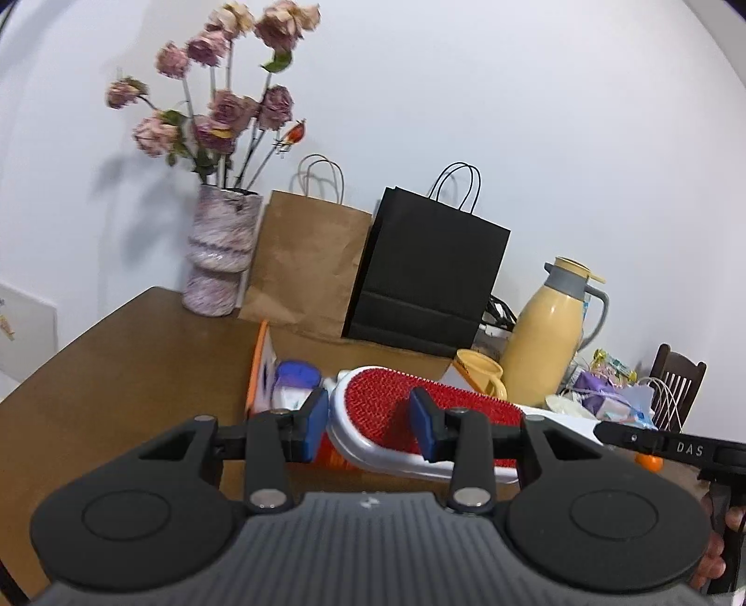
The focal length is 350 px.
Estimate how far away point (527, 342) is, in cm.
60.6
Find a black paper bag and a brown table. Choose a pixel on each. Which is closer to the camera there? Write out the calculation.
Black paper bag: at (429, 271), depth ~ 64.0 cm
Brown table: at (117, 373), depth ~ 35.3 cm
Comparison: 35.3 < 64.0
Closer to the camera: brown table
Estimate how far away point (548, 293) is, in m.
0.597
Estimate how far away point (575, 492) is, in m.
0.054
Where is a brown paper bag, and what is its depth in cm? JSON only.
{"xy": [303, 266], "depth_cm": 64.8}
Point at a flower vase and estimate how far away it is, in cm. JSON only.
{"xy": [219, 261], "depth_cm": 57.0}
